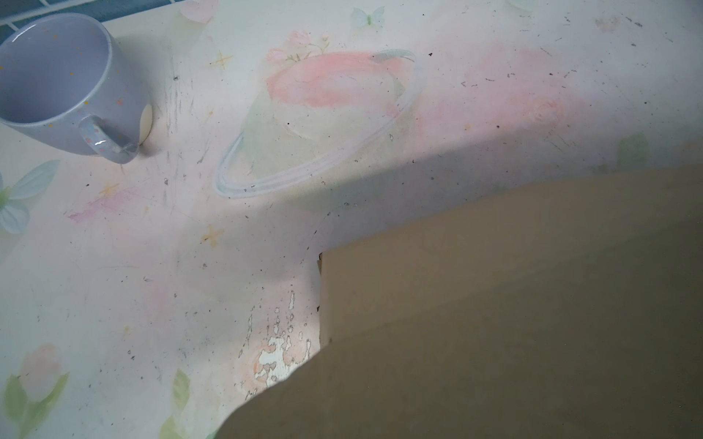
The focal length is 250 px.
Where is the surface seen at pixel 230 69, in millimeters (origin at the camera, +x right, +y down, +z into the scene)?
(-142, -203, 314)

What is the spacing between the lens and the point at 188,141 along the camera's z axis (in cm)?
29.0

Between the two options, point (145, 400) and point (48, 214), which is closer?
point (145, 400)

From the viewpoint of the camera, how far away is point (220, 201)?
269mm

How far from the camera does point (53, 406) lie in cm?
22.7

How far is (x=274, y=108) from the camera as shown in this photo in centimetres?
29.6

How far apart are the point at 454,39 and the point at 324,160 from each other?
8.82 inches

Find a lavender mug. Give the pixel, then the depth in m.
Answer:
(57, 83), 0.260 m

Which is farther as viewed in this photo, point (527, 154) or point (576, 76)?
point (576, 76)

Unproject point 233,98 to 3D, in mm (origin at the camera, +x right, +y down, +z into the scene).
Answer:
(-134, -161, 302)

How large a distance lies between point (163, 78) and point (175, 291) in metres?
0.258

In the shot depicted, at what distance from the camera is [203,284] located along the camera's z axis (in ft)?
0.812

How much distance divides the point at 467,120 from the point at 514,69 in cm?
9.1

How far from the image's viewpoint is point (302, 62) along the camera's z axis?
31.1 cm

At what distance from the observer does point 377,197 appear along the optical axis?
261 millimetres

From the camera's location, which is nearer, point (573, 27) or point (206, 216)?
point (206, 216)

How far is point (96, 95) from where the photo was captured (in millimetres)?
213

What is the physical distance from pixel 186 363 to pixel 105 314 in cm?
9.9
